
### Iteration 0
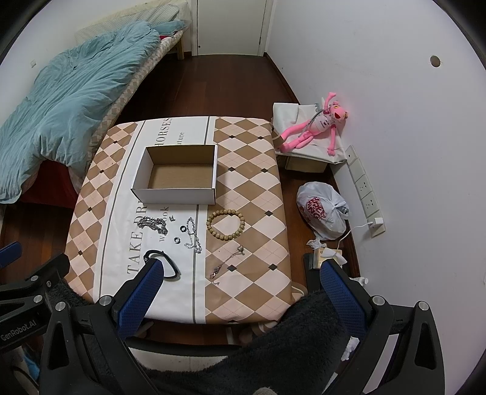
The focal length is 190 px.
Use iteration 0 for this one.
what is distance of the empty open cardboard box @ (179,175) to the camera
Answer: 446 mm
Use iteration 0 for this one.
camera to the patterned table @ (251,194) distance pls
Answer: 443 mm

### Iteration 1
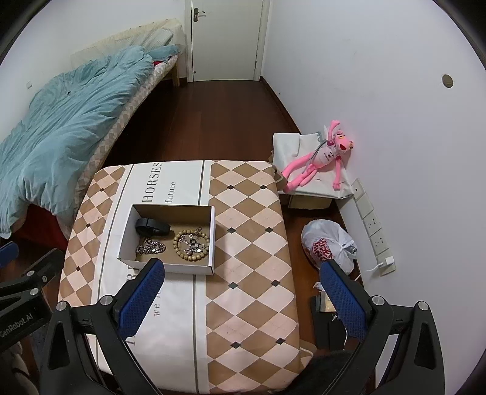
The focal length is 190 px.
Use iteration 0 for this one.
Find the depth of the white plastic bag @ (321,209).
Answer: 742 mm
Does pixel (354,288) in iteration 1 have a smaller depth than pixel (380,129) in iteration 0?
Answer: yes
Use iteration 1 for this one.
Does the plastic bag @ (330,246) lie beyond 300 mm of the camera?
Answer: yes
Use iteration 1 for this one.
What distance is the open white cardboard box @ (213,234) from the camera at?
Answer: 326 mm
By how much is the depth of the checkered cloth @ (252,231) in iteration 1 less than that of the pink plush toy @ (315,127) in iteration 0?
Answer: 453 mm
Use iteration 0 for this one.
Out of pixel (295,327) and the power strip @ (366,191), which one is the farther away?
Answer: the power strip @ (366,191)
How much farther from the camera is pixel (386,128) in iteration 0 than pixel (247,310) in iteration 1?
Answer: 205 mm
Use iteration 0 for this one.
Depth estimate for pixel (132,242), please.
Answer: 364 mm
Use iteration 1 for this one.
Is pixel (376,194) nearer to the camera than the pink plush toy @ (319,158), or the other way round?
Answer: pixel (376,194)
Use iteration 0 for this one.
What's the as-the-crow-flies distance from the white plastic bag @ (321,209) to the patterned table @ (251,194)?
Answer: 436 mm
